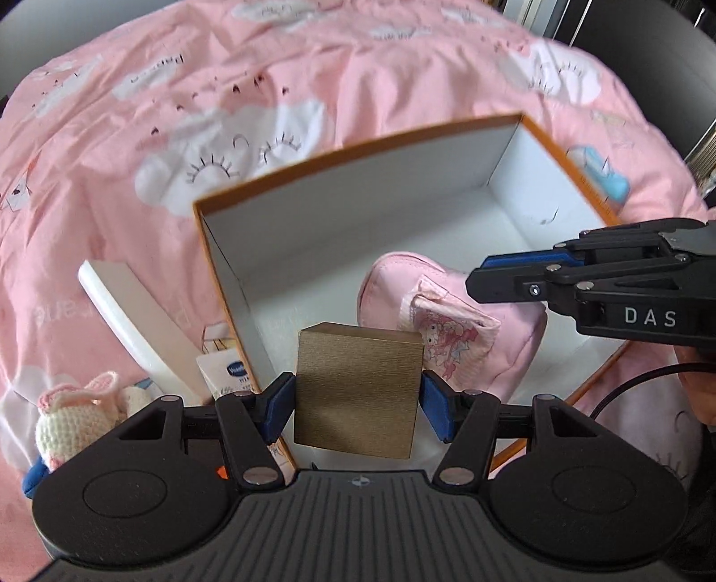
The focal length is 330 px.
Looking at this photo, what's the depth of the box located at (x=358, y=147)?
around 21.7 centimeters
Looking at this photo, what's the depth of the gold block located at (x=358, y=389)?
around 14.1 centimeters
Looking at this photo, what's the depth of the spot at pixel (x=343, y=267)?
around 30.6 centimeters
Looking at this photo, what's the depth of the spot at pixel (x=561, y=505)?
around 4.6 centimeters
